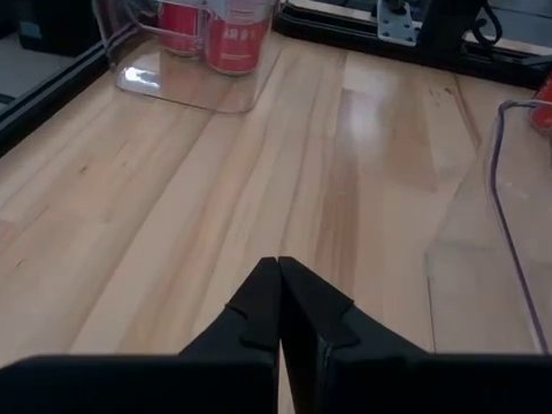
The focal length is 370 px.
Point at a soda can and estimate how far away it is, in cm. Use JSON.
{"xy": [185, 23], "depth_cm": 36.1}
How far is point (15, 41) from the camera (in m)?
2.310
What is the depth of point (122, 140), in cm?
31.9
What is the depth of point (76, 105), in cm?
34.8
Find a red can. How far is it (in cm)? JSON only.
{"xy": [239, 18], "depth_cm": 35.4}
